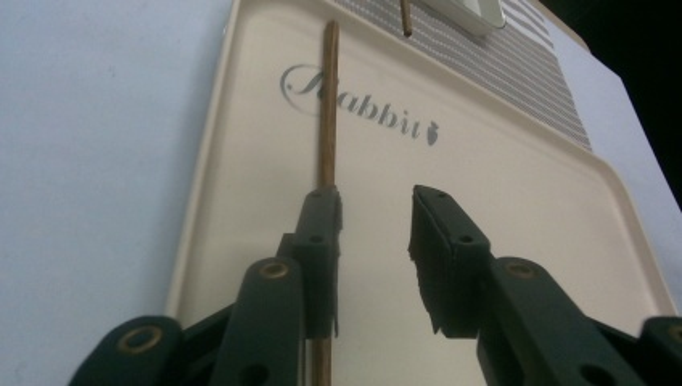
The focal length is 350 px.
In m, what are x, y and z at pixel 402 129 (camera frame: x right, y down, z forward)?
(0.035, -0.036, 0.198)

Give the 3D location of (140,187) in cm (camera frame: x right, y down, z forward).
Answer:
(-6.5, -0.2, 11.3)

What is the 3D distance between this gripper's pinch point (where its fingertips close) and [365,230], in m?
0.044

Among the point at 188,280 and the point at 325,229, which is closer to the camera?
the point at 325,229

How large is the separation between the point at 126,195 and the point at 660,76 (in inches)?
56.90

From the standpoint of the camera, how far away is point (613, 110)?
0.463 meters

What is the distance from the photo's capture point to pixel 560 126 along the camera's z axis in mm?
341

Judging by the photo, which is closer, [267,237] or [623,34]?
[267,237]

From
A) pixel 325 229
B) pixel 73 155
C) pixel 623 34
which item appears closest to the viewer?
pixel 325 229

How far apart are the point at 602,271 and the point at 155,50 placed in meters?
0.328

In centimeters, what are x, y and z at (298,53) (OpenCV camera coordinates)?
(-2.1, -6.9, 17.3)

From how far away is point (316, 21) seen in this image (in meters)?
0.187

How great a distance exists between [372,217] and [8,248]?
124 mm

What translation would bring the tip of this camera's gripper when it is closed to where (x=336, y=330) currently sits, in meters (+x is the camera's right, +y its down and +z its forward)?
(-0.011, 0.044, 0.017)

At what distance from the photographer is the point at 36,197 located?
3.86 inches

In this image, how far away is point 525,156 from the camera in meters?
0.266

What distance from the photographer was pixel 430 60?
0.718 feet

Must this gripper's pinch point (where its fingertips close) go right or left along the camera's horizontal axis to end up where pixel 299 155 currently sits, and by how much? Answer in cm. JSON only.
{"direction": "left", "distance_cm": 2.8}

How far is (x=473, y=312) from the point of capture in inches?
2.69

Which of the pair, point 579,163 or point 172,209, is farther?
point 579,163

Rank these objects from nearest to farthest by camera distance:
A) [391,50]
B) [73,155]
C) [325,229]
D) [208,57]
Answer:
[325,229] → [73,155] → [208,57] → [391,50]

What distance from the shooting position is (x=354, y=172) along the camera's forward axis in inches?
6.51

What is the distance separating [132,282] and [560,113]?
1.292 feet

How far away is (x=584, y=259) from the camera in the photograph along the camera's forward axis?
10.30 inches

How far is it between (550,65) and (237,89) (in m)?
0.386

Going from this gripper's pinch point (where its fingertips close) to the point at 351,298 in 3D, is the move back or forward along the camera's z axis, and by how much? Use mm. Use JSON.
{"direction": "forward", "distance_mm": 27}

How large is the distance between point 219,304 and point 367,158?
0.318 ft
